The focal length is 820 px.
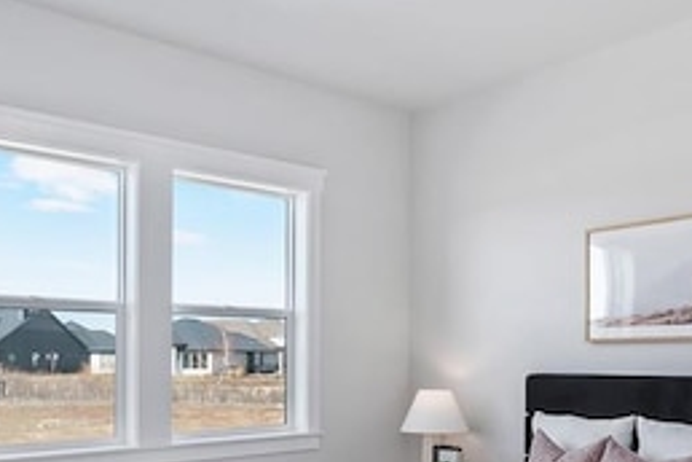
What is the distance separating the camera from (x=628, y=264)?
3.98 meters

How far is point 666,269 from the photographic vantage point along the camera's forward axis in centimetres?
382

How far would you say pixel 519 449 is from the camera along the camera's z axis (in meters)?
4.39

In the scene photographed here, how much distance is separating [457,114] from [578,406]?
197 cm

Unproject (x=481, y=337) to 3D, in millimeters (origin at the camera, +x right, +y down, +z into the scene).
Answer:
(790, 624, 4690)

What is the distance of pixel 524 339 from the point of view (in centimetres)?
445

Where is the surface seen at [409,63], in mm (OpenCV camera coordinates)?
(341, -859, 4510)

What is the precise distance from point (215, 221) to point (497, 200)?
5.20 ft

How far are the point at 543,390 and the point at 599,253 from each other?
2.47 ft

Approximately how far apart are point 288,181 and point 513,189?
4.14ft

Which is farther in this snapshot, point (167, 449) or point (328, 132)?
point (328, 132)

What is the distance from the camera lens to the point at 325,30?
4.10 metres

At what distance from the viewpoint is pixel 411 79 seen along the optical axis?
4.76 m

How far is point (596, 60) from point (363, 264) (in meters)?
1.73

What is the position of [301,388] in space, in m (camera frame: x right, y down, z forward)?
(-0.25, 0.91, 4.64)

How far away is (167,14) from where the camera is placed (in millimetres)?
3963

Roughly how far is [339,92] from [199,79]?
36.4 inches

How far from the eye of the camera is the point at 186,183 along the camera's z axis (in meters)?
4.42

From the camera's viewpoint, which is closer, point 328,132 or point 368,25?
point 368,25

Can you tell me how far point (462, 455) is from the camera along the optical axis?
181 inches

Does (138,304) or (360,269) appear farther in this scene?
(360,269)
